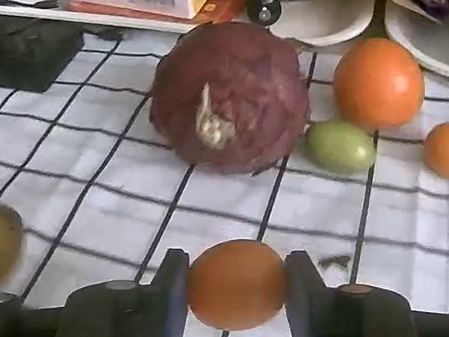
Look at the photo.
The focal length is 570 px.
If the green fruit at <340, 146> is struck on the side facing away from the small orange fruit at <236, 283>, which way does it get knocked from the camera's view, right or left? left
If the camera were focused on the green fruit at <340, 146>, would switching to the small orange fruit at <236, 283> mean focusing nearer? yes
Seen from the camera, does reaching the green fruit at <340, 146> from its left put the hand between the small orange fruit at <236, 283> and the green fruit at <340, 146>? yes
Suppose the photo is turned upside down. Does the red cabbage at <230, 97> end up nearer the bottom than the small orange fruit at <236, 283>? yes
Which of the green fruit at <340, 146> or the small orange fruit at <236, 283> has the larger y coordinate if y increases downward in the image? the small orange fruit
